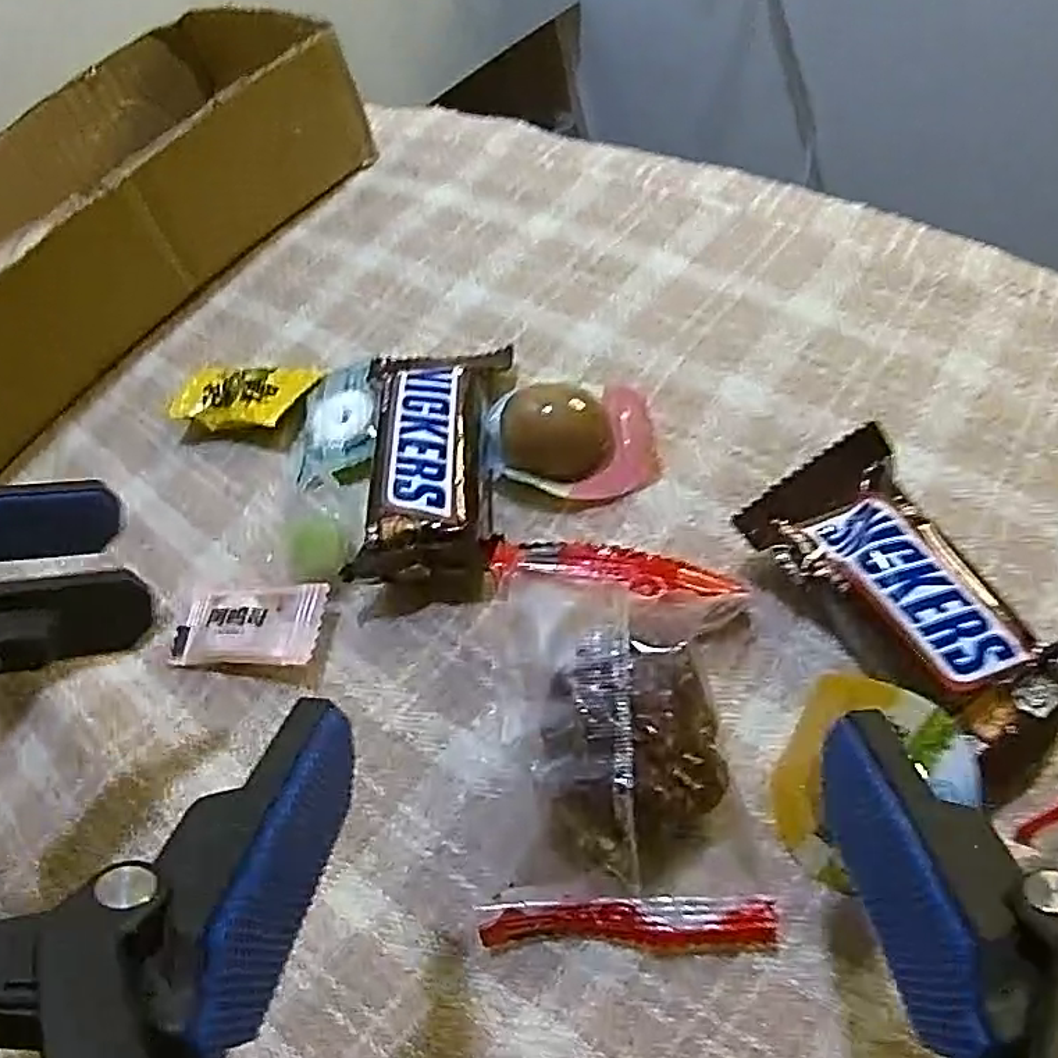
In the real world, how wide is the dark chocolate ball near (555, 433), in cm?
3 centimeters
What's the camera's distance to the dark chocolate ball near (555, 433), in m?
0.21 meters
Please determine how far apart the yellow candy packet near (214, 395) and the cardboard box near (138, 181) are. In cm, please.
9 centimeters
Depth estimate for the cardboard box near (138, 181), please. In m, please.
0.25 meters
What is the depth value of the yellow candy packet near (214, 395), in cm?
25 centimeters
